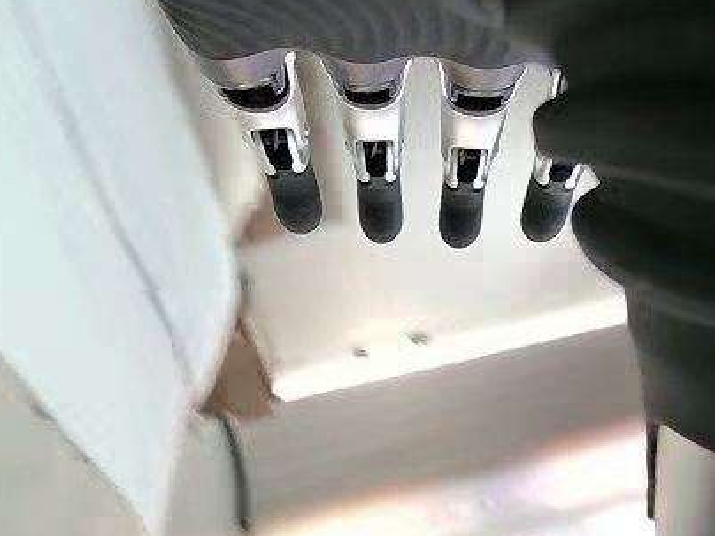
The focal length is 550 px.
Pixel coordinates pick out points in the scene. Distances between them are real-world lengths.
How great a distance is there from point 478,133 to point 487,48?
7.4cm

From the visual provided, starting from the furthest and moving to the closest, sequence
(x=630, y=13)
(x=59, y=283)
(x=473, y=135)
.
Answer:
(x=59, y=283), (x=473, y=135), (x=630, y=13)

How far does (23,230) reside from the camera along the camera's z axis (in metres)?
0.662

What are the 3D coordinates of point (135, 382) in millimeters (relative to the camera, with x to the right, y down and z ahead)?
(-327, 173, 841)

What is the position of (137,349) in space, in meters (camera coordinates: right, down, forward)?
(-0.334, 0.128, 0.874)

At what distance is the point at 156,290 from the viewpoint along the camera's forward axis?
98.5 cm

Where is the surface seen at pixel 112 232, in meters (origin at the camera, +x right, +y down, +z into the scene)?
(-0.361, -0.048, 0.884)

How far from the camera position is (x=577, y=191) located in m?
0.146

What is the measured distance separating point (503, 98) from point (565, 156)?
0.081 metres

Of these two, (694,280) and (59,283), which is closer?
(694,280)

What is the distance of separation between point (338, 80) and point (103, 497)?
70.4 cm

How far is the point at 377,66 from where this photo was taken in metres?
0.107

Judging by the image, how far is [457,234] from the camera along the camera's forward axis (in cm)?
18.5

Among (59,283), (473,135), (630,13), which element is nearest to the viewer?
(630,13)

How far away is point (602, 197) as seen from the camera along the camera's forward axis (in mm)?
70

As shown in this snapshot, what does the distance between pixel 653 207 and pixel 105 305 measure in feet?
2.741

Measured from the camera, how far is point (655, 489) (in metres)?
0.073

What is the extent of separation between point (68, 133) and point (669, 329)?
88.9 cm

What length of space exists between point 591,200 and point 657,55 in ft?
0.072

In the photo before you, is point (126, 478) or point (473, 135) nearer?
point (473, 135)

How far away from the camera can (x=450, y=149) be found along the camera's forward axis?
166 millimetres

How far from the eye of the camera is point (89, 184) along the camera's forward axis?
84.8 cm
